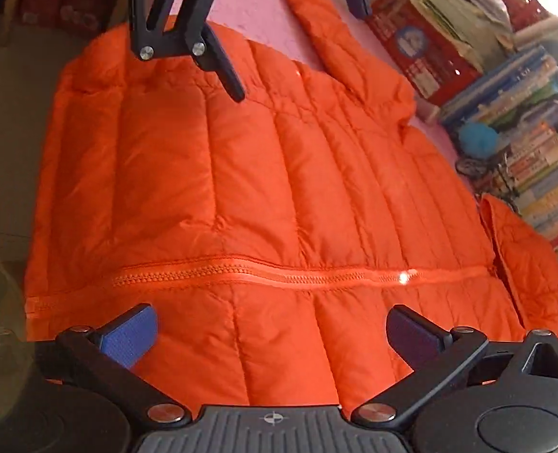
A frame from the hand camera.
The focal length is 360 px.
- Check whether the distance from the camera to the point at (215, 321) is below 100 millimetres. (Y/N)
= N.
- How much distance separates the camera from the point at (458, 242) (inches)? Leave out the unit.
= 14.5
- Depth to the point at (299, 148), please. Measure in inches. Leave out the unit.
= 10.2
